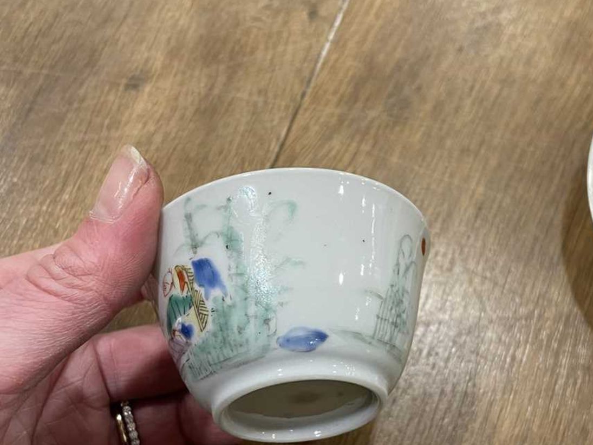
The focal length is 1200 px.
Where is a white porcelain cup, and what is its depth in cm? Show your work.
Pixel: (289, 298)
Edge pixels: (247, 437), (328, 171)
Apparent span = √((328 - 247)² + (437 - 171)²) = 278 px
Actual span ≈ 7.3 cm
Distance from the camera = focal length · actual span / apparent span = 1200 · 7.3 / 278 = 31.5 cm
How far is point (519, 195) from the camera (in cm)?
43.7
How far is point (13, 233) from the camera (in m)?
0.41
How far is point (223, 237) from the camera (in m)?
0.31
